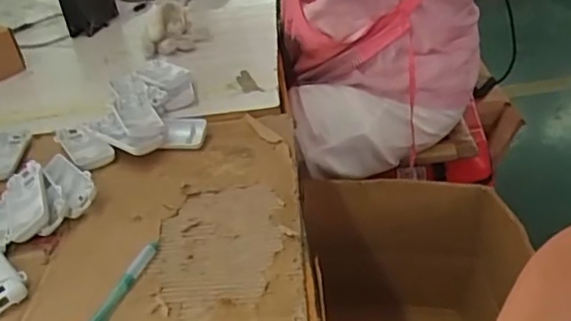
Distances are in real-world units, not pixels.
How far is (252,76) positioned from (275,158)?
183mm

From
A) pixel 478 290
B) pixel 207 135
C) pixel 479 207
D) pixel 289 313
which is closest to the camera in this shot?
pixel 289 313

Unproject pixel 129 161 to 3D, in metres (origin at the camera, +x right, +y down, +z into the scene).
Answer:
(-0.175, 0.001, 0.643)

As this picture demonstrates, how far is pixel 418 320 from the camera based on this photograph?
92.0 centimetres

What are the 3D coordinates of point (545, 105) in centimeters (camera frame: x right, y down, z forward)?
(82.9, -17.5, 185.2)

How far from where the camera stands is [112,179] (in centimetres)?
61.5

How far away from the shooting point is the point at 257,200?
1.883 ft

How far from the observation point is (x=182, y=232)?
0.54 meters

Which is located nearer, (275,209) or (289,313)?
(289,313)

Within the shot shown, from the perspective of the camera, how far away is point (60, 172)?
0.60 m

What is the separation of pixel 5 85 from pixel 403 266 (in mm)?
645

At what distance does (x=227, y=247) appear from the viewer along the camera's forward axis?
52.0 cm

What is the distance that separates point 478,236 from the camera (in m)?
0.85

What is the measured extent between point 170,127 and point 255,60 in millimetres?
198

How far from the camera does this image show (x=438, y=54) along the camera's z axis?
0.84 metres

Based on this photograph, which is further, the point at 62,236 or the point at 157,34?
the point at 157,34

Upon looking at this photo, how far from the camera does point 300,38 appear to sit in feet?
2.83

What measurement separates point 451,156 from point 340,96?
207 mm

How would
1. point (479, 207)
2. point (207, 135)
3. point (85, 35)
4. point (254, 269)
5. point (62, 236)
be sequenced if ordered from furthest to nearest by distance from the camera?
point (85, 35), point (479, 207), point (207, 135), point (62, 236), point (254, 269)

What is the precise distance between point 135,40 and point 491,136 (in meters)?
0.79

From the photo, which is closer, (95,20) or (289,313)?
(289,313)

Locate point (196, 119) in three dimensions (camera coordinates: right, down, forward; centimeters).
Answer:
(-10.7, -4.9, 69.0)

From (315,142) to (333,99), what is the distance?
0.246 feet
